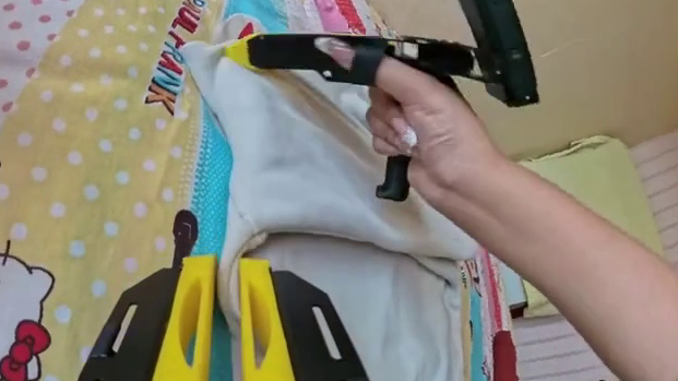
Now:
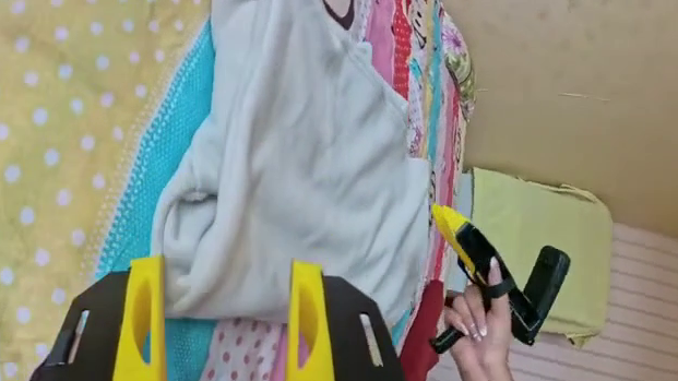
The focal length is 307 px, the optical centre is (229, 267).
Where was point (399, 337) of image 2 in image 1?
out of view
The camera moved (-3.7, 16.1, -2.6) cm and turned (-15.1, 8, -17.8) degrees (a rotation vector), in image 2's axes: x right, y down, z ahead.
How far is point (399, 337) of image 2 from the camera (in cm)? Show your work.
Same point in image 1: out of view, so can't triangulate
Depth ≈ 71.7 cm
